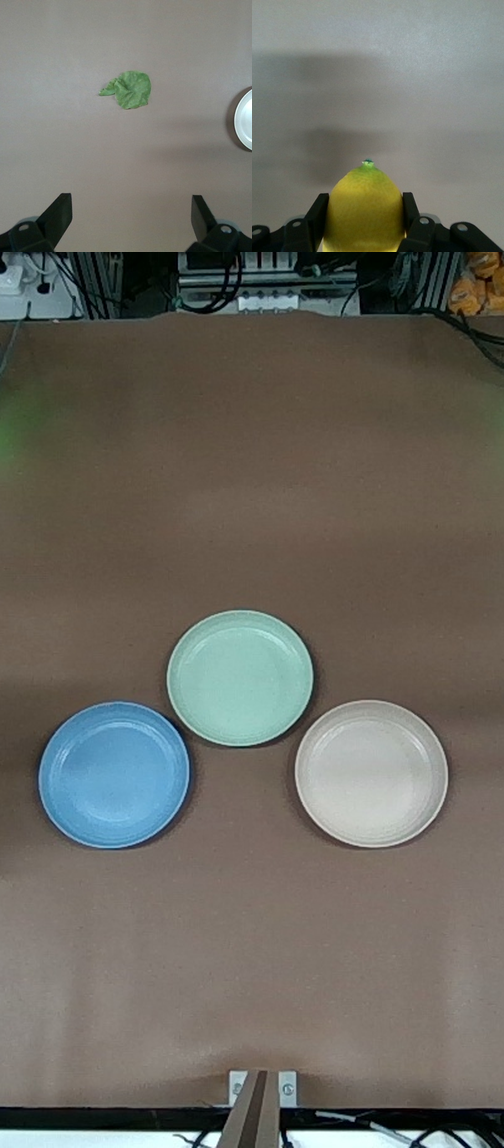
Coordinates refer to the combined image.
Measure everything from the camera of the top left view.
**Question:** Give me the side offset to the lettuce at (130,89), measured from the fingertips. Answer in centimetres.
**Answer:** Left by 2.9cm.

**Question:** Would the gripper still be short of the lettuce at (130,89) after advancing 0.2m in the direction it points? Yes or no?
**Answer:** Yes.

